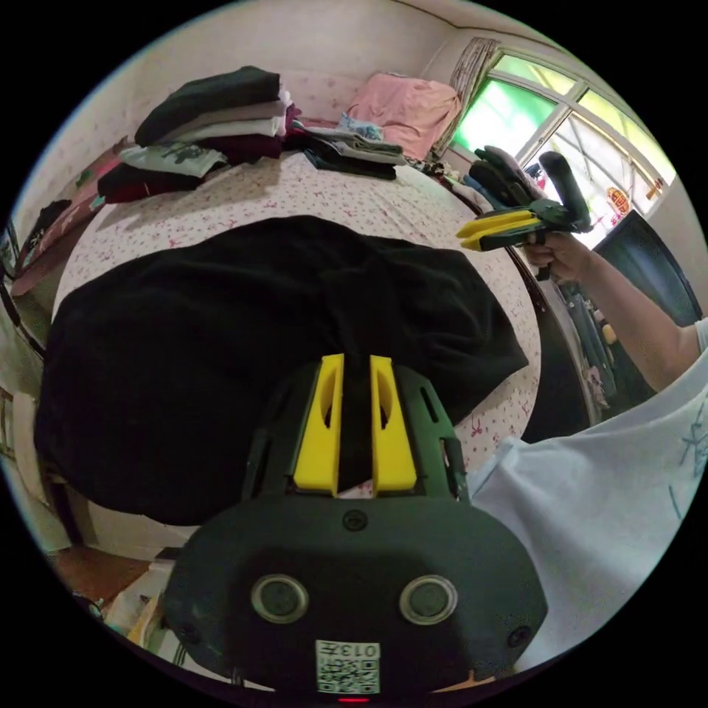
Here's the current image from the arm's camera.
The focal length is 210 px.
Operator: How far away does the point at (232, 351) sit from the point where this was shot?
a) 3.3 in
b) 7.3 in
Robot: b
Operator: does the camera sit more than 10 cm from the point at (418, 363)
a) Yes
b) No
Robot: a
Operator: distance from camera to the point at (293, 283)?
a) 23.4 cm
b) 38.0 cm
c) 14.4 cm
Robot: a
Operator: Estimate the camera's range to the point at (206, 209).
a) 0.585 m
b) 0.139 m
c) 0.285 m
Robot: c
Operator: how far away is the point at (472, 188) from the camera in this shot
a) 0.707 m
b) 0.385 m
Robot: a
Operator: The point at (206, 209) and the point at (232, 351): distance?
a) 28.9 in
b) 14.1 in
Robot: b
